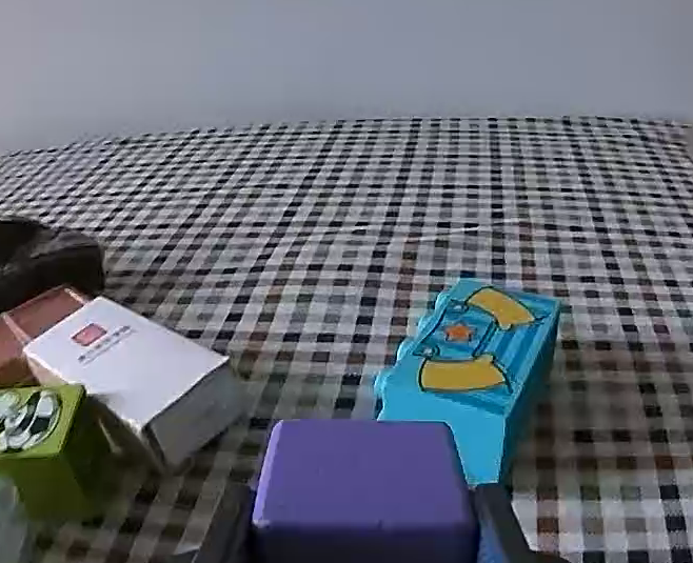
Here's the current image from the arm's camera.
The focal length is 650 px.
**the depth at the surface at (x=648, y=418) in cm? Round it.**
Looks like 20 centimeters.

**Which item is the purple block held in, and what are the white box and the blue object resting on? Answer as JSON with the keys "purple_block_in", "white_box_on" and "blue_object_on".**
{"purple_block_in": "gripper", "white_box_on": "cloth", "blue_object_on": "cloth"}

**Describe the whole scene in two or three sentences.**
A gripper holds a purple block above a surface covered with cloth. A bright blue object with yellow shapes on it lies to the right, while a white box, a green box and a reddish-brown item are grouped on the left. A plain pale wall is behind the surface.

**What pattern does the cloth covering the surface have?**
It has a checkered pattern of dark, brown and white squares.

